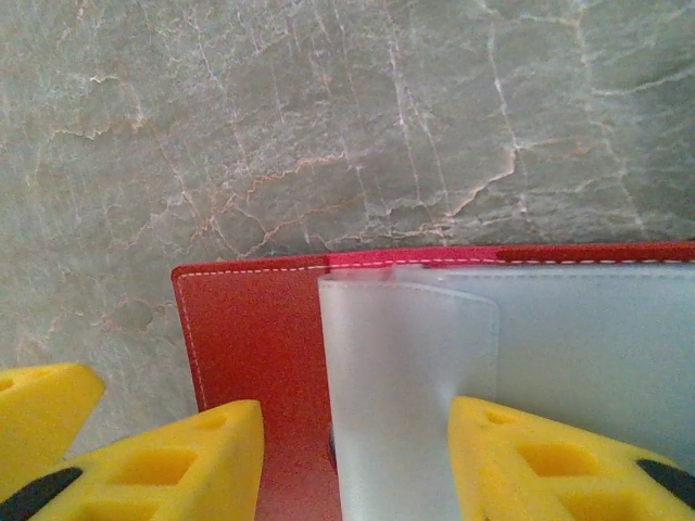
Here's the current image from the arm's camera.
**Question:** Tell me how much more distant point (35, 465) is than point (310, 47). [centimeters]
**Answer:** About 4.5 cm further away.

